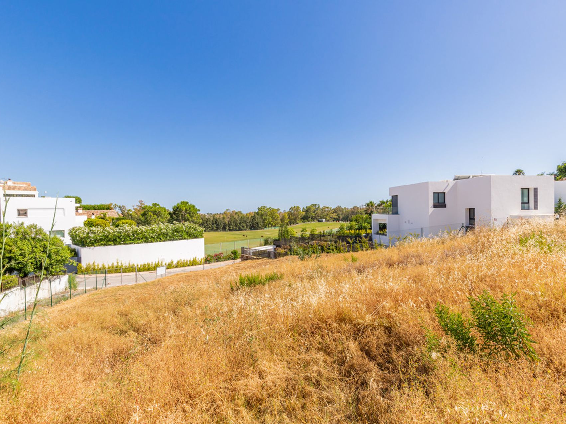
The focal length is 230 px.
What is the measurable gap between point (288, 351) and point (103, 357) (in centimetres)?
253

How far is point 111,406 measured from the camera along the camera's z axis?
202 cm

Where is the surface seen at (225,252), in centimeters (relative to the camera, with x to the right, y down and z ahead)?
(-648, 467, 2596)

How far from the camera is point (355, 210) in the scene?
61326 mm

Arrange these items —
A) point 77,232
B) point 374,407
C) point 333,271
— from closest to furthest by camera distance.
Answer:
1. point 374,407
2. point 333,271
3. point 77,232

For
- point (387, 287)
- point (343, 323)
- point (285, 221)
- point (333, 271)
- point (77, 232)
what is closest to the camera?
point (343, 323)

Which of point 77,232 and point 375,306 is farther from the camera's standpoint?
point 77,232

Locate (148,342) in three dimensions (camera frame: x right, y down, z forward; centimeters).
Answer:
(-206, 200, 351)

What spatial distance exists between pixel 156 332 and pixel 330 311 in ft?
9.35

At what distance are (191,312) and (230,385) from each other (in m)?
2.20

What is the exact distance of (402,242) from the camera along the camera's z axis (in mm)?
9657

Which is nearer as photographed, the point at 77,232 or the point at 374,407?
the point at 374,407

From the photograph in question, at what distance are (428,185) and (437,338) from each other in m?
20.0

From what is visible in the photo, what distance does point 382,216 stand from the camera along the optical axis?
23136mm

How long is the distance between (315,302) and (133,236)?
21284mm

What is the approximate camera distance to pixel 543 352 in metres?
2.14

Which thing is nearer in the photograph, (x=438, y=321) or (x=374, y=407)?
(x=374, y=407)

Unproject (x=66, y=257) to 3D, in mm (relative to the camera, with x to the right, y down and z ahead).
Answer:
(-13466, 2872, 14174)

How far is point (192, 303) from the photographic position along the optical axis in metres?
5.12

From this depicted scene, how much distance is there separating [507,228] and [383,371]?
7.70m

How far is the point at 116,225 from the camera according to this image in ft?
99.6

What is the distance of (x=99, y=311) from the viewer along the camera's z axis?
5.81m

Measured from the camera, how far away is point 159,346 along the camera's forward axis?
3112 millimetres
